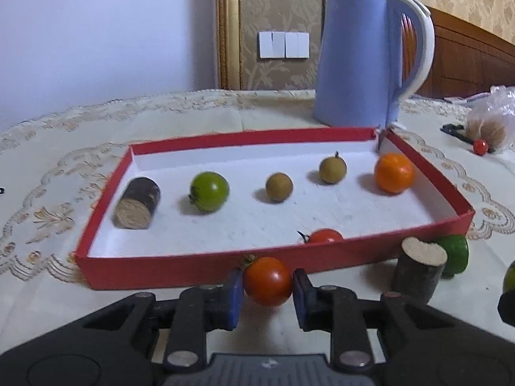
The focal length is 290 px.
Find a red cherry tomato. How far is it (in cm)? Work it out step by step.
Location: (267, 276)
Edges: (267, 257), (267, 306)
Apparent size = 306 - 257 = 49 px
Real size: about 2.5 cm
Depth = focal length * real size / apparent size = 290 * 2.5 / 49 = 14.8 cm
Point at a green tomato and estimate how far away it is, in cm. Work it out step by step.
Location: (208, 187)
Edges: (195, 204), (223, 176)
Apparent size = sqrt((223 - 195)^2 + (204 - 176)^2) = 40 px
Real size: about 3.4 cm
Depth = focal length * real size / apparent size = 290 * 3.4 / 40 = 24.6 cm
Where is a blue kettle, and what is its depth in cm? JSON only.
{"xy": [359, 88], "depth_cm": 40.9}
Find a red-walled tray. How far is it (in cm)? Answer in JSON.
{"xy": [180, 241], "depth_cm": 23.0}
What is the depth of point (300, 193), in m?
0.291
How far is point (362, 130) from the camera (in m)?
0.358
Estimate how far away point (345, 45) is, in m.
0.388
